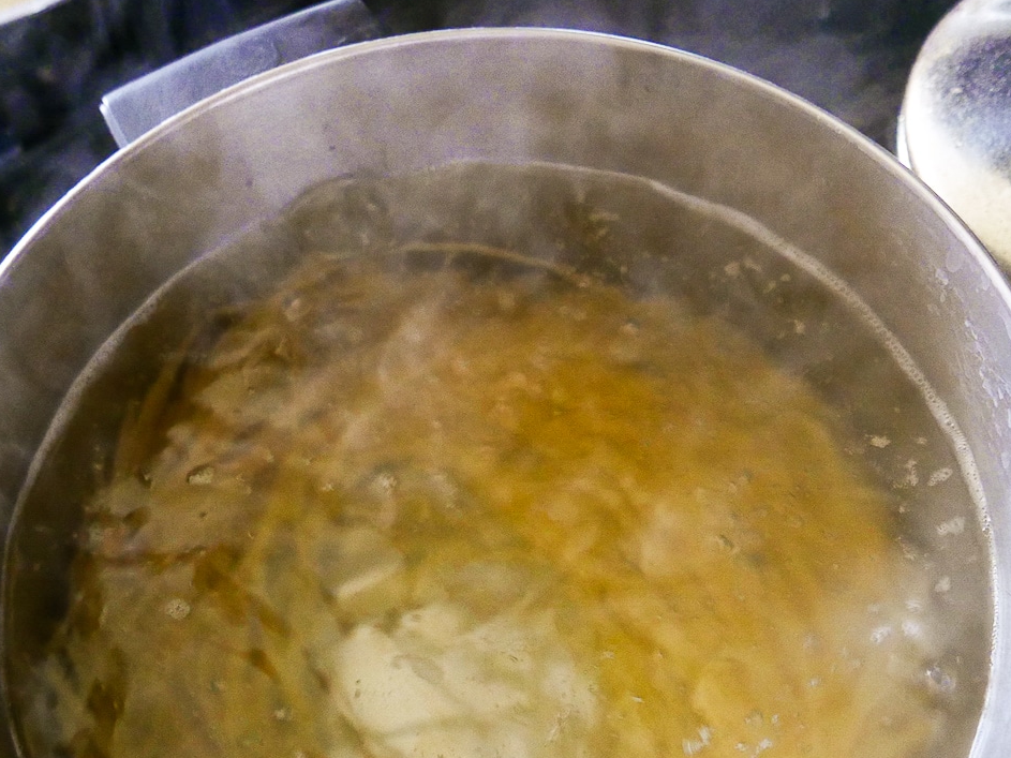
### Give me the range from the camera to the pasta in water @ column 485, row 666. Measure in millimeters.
435

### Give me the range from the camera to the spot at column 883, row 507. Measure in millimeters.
444

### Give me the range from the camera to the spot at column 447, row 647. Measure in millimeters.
437

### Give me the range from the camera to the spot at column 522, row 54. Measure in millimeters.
426

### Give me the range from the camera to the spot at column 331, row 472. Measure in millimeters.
458

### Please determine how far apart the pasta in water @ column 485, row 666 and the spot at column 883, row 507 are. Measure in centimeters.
11.4

